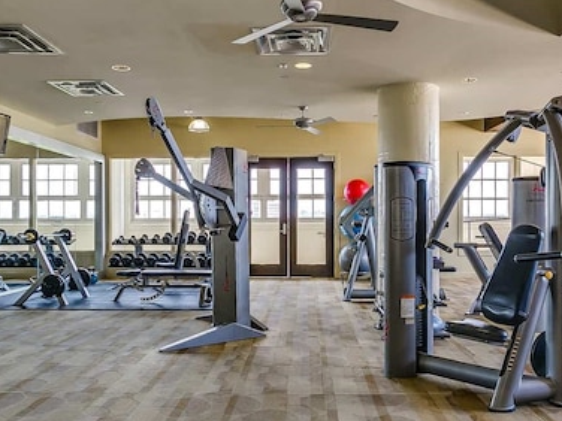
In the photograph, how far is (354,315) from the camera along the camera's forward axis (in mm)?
6372

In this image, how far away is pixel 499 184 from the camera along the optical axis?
35.6 feet

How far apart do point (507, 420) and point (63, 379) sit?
9.79ft

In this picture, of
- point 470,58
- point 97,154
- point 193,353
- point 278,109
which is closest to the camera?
point 193,353

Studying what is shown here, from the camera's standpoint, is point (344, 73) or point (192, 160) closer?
point (344, 73)

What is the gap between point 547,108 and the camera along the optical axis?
298 cm

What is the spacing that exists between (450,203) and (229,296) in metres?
2.42

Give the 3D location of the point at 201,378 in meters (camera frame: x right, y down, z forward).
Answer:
(-0.57, 1.21, 3.83)

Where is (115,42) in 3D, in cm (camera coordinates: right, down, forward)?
(-154, -158, 508)

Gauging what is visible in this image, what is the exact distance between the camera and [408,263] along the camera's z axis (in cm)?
377

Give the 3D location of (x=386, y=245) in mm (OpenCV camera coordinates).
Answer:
(777, 259, 3843)

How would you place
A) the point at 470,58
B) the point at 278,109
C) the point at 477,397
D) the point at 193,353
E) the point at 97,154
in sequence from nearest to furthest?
1. the point at 477,397
2. the point at 193,353
3. the point at 470,58
4. the point at 278,109
5. the point at 97,154

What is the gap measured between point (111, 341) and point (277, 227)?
238 inches

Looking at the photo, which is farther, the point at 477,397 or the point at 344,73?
the point at 344,73

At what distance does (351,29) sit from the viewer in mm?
4625

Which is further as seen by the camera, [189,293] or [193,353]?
[189,293]

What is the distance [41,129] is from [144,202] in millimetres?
3033

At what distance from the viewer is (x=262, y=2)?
4138mm

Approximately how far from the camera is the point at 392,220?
3.79 m

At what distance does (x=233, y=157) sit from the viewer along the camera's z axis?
5213 mm

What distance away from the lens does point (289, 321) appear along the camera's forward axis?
6031mm

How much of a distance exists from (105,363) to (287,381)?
155 centimetres

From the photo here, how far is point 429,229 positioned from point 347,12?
1896mm
